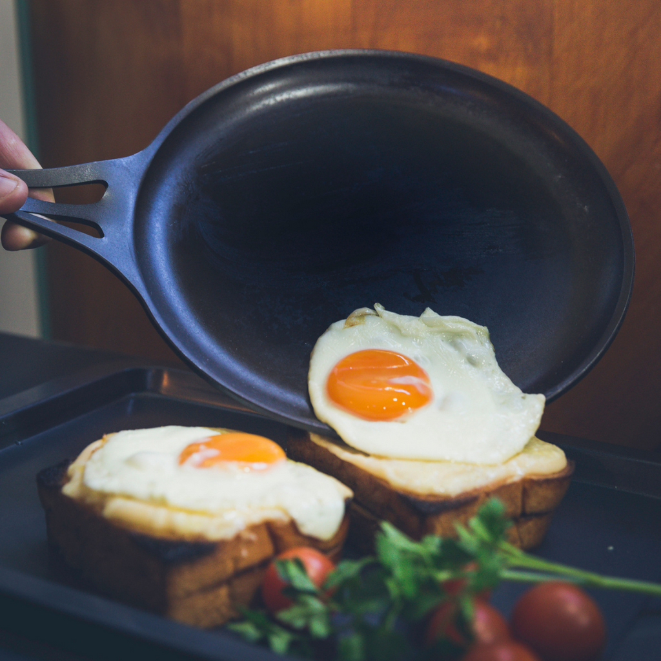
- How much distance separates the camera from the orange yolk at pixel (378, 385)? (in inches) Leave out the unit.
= 16.0
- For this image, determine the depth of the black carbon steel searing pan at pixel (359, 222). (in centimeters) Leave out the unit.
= 44.2
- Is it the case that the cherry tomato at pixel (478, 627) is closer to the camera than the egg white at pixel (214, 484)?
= yep
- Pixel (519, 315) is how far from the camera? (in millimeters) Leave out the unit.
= 434
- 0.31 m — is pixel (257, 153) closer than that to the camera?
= nope
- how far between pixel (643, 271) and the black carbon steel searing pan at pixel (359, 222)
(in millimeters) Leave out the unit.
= 156
